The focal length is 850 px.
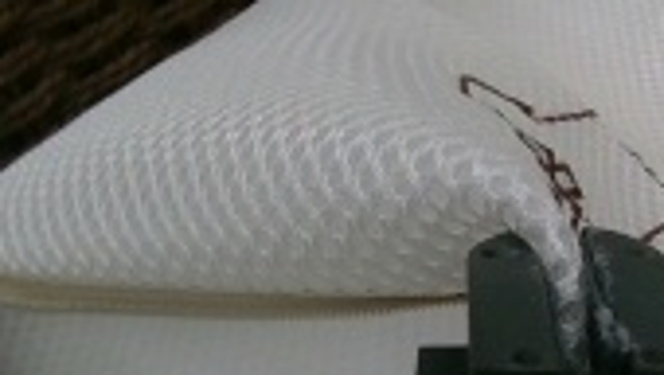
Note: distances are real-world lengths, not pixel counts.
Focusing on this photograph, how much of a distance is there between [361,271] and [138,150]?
0.04 metres

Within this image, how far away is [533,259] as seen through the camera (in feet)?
0.33

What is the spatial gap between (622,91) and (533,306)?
0.532ft

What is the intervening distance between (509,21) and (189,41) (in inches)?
3.78

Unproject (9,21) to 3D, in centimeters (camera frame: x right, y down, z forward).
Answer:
(-7.5, -3.9, 22.7)

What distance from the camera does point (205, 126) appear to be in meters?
0.14

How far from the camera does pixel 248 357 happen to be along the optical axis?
17.3 centimetres

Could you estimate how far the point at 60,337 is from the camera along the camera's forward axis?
18.5 centimetres

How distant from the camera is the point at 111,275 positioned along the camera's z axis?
0.511 ft

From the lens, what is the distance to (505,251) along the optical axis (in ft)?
0.34

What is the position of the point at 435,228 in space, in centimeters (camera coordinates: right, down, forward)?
(1.5, 0.6, 11.7)

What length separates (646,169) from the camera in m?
0.21

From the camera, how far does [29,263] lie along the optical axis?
16.5 cm

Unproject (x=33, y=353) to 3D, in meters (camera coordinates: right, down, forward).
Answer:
(-0.059, 0.034, 0.186)

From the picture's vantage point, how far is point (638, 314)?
3.26 inches
